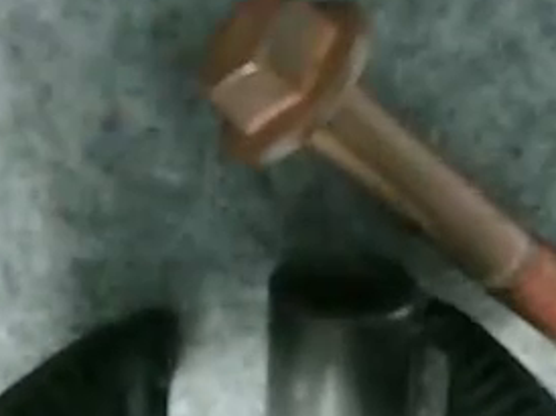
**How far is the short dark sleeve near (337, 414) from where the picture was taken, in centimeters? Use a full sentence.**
Relative to the camera, the short dark sleeve near (337, 414) sits at a depth of 12.5 centimeters.

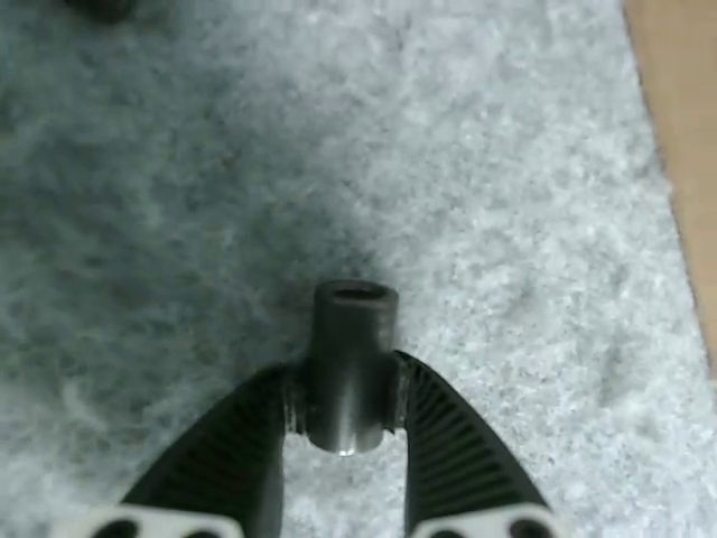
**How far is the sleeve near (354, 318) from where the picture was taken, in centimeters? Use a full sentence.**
Relative to the camera, the sleeve near (354, 318) sits at a depth of 10.5 centimeters.

